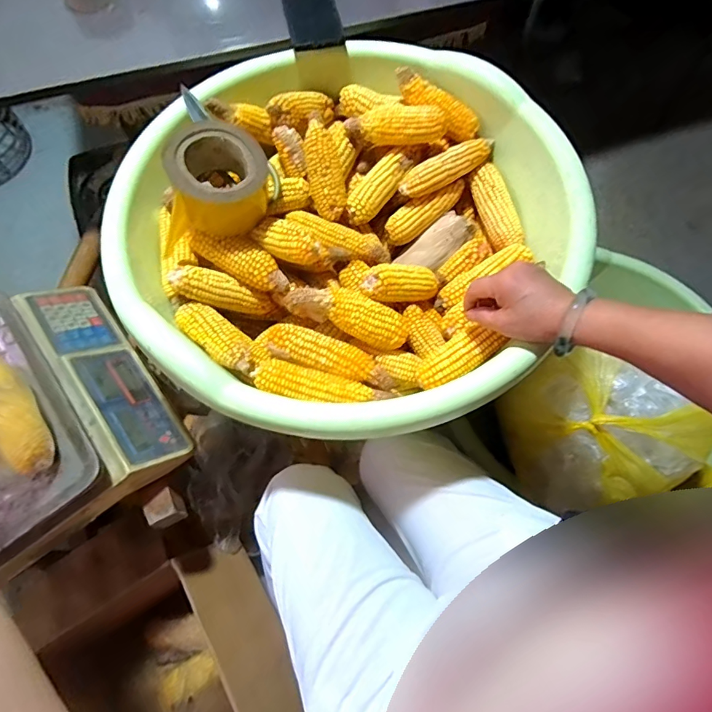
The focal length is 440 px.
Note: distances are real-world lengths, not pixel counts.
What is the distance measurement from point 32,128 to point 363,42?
1.38 m

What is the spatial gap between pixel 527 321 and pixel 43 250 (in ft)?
4.51

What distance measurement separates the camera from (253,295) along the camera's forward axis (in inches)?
22.68

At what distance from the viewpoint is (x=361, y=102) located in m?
0.63

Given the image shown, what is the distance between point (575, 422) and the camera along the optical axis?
63.3 centimetres

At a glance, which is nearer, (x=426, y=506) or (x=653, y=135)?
(x=426, y=506)

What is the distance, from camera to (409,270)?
22.17 inches

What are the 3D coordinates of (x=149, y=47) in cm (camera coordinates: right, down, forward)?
(-53.5, -80.1, 115.3)

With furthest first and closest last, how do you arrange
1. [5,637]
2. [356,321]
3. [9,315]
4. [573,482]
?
[573,482]
[9,315]
[356,321]
[5,637]

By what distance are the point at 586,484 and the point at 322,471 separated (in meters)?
0.39

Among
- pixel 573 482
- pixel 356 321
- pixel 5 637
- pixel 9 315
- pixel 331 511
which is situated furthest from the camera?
pixel 573 482

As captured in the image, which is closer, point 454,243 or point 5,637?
point 5,637

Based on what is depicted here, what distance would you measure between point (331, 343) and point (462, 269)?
0.734ft

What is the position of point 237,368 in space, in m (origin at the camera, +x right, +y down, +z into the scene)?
(-0.139, 0.015, 0.520)

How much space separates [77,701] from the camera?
2.362 feet

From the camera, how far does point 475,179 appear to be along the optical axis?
643 millimetres

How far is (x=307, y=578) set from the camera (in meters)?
0.45

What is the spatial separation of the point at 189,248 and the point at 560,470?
0.61 metres

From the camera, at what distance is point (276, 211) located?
23.50 inches

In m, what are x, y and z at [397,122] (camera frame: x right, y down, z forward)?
(0.055, -0.310, 0.589)

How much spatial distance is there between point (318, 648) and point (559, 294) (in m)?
0.40

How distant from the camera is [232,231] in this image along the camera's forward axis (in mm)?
553

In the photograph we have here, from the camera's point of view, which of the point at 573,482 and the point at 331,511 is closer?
the point at 331,511
